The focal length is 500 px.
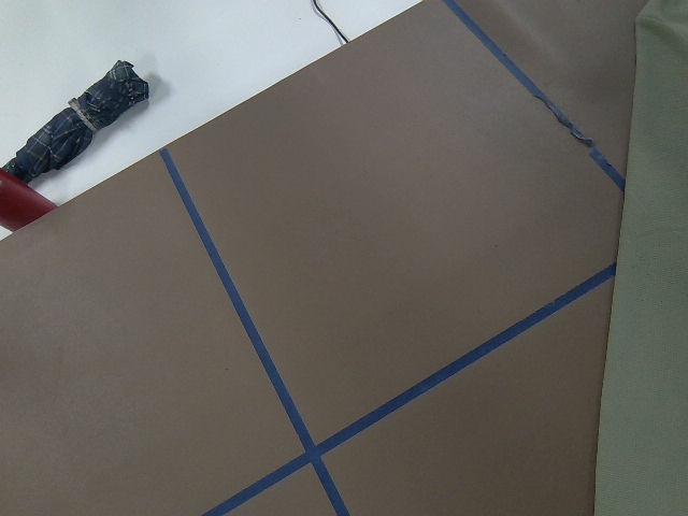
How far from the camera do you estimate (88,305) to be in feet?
1.820

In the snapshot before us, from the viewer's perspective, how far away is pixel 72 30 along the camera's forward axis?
0.855m

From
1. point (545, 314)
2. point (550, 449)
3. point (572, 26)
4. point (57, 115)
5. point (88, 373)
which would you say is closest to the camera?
point (550, 449)

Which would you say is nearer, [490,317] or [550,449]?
[550,449]

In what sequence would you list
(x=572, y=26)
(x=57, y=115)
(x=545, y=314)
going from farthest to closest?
(x=57, y=115)
(x=572, y=26)
(x=545, y=314)

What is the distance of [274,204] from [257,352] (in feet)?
0.544

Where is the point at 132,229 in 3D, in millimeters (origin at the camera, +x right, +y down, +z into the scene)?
(-246, -36, 581)

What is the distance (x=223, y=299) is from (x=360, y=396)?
0.585 ft

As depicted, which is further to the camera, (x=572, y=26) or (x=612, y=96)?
(x=572, y=26)

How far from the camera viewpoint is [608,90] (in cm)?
54.8

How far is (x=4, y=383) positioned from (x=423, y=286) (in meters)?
0.460

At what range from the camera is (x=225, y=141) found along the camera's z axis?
0.604m

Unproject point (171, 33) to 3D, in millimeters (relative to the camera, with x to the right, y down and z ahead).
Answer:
(-284, -373, 819)

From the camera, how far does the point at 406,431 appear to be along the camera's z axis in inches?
18.12

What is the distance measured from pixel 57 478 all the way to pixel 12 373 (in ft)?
0.426

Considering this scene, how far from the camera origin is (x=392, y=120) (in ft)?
1.895

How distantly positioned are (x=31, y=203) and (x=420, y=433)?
57.8 cm

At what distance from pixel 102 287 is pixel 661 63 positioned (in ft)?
2.194

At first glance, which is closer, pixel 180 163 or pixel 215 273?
pixel 215 273

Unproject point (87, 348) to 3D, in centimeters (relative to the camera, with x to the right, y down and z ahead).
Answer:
(-27.6, 9.5, 53.7)

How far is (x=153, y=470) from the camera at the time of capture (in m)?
0.482

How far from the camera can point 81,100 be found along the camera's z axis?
28.72 inches

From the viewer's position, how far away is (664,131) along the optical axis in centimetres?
52.2
